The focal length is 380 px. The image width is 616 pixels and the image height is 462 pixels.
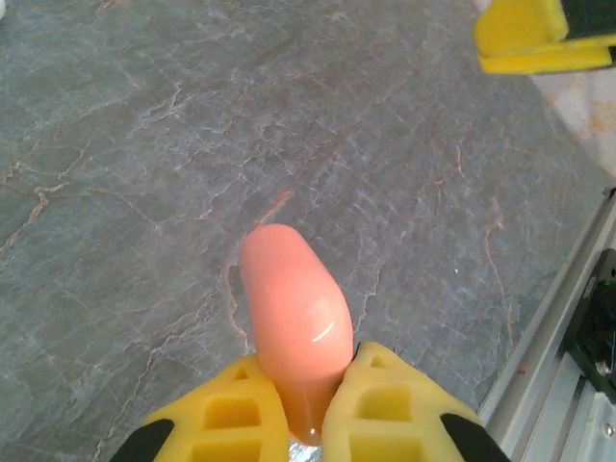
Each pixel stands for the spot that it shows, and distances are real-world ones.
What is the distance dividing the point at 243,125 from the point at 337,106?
0.312 feet

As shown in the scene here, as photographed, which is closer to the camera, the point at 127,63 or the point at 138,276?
the point at 138,276

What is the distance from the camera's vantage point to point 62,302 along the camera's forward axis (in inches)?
6.32

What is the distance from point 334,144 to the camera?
288 millimetres

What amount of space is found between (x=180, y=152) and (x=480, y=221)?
0.883 ft

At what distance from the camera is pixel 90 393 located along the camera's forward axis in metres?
0.153

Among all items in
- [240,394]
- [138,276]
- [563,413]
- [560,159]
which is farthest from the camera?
[560,159]

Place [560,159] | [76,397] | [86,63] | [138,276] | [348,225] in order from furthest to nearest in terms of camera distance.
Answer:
[560,159]
[348,225]
[86,63]
[138,276]
[76,397]

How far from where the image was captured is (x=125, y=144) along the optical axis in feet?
0.670

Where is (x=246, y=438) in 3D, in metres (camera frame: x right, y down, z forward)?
(-0.009, 0.032, 0.059)

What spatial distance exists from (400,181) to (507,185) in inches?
6.47

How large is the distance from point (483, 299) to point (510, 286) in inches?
1.81

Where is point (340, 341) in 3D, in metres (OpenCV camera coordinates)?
(0.007, 0.022, 0.076)

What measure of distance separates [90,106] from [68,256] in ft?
0.284

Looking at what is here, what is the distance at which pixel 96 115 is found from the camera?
20.3 centimetres

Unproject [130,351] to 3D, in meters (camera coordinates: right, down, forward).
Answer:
(-0.076, 0.053, 0.166)

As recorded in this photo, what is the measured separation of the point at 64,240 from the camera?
17.1 cm

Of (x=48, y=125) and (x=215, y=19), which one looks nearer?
(x=48, y=125)

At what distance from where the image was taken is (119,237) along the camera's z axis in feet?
0.602

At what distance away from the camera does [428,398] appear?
6.6 centimetres

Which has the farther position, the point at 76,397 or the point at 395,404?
the point at 76,397

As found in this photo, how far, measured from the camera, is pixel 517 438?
260mm
